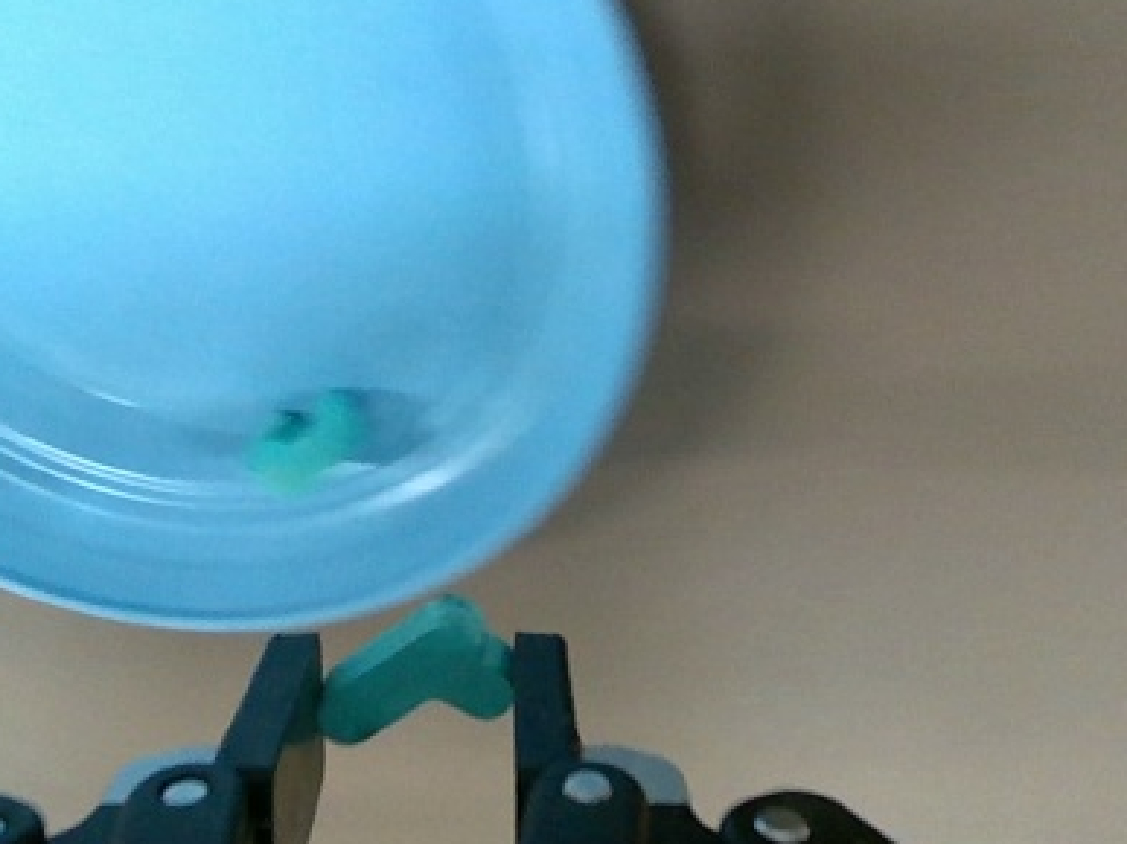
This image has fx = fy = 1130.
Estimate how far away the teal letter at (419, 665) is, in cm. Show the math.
True size ≈ 2.5 cm
Edge pixels: (324, 683), (508, 650)
Size in pixels = √((508 - 324)² + (683 - 650)²) = 187 px
Distance = focal length · true size / size in pixels = 1130 · 2.5 / 187 = 15.1 cm
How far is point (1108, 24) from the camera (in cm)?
18.2
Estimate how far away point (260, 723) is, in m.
0.134
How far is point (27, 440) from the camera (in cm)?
24.6
